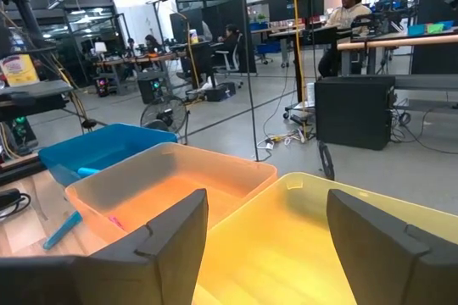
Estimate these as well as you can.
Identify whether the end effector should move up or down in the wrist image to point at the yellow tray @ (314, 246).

down

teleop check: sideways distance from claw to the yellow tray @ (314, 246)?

right: 7.0 cm

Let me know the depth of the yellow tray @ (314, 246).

31.2 cm

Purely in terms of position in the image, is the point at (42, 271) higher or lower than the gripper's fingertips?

lower

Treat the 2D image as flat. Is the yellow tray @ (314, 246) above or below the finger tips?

below

